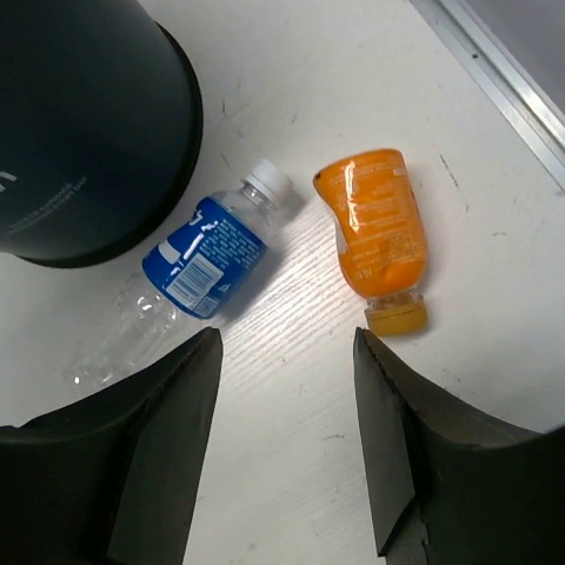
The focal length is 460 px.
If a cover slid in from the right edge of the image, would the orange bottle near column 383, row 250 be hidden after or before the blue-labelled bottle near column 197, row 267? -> before
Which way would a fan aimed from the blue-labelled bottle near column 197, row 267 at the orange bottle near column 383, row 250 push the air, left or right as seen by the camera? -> right
